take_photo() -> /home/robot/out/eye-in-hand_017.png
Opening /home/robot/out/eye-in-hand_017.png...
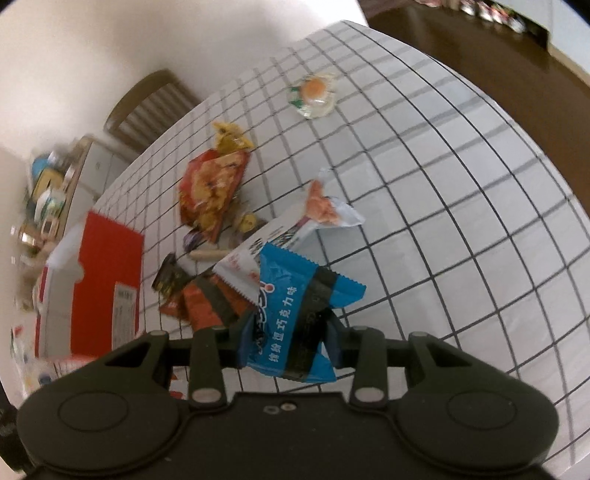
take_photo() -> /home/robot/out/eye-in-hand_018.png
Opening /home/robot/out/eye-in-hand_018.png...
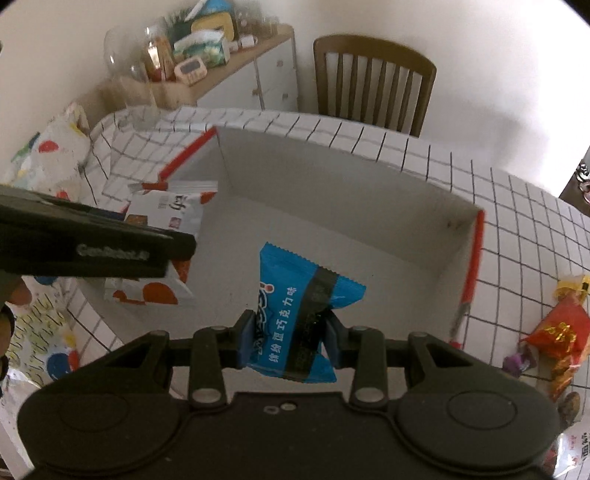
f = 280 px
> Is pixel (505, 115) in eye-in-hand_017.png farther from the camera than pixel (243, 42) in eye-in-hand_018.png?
no
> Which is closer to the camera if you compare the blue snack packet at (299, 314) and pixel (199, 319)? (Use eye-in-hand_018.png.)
blue snack packet at (299, 314)
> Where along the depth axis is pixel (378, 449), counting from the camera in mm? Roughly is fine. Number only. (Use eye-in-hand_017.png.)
38
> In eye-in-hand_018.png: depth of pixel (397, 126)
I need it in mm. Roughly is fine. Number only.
889
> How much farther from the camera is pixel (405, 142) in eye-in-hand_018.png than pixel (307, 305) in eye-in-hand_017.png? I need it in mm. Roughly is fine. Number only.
273
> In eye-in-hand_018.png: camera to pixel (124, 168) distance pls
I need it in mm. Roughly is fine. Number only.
416
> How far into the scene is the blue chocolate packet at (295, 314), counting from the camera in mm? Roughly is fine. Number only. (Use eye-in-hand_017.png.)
118
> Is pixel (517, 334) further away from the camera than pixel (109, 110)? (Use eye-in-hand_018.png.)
no
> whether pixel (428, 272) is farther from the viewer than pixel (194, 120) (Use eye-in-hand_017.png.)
no
